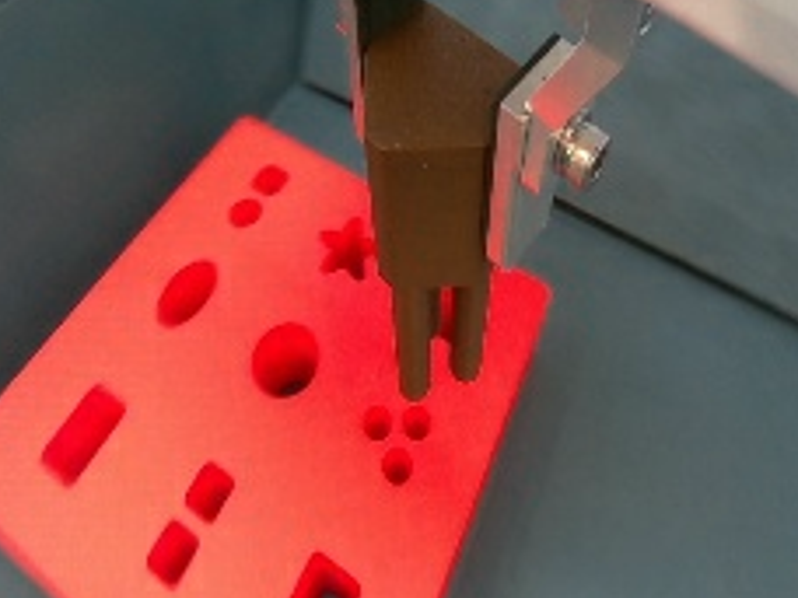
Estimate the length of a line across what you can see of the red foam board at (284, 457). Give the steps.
True size ~ 22.8 cm
Edges: (60, 328), (454, 555)
Size in pixels = sqrt((454 - 60)**2 + (555 - 328)**2) = 455 px
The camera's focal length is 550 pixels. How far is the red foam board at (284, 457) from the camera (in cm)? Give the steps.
Depth = focal length * true size / size in pixels = 550 * 22.8 / 455 = 27.6 cm
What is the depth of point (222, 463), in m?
0.26
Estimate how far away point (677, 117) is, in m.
0.38
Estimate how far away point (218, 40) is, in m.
0.40
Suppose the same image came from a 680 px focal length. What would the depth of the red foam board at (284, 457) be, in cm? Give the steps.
Depth = focal length * true size / size in pixels = 680 * 22.8 / 455 = 34.1 cm
